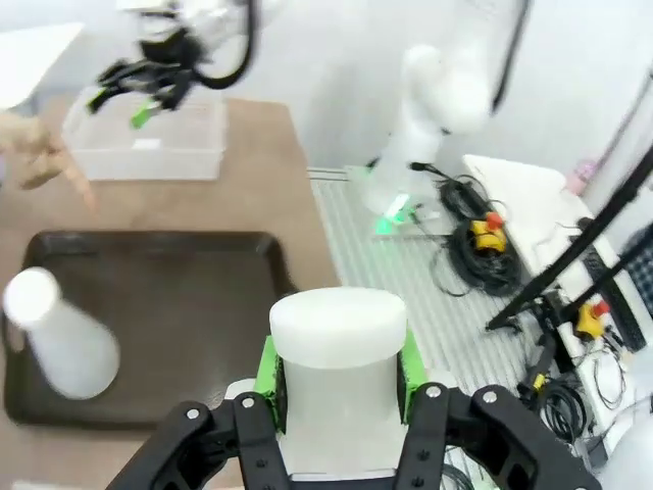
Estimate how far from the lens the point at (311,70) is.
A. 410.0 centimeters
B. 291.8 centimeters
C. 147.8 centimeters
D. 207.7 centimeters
C
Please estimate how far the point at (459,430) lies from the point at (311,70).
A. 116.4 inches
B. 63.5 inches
B
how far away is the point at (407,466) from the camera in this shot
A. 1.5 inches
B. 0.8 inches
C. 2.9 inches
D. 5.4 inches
C
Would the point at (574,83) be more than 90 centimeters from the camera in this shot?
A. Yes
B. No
A
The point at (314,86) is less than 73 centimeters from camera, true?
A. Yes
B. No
B
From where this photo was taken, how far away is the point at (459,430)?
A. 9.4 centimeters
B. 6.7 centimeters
A
